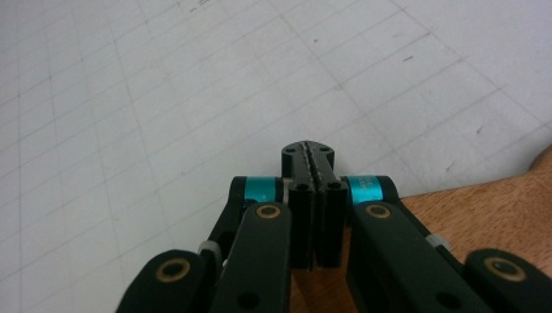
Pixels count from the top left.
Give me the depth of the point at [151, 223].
Roughly 12.1 cm
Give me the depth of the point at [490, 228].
Roughly 8.6 cm
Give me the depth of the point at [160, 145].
Roughly 13.7 cm
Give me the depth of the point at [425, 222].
Roughly 9.0 cm
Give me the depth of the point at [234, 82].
Roughly 14.2 cm
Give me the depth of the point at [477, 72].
Roughly 11.5 cm
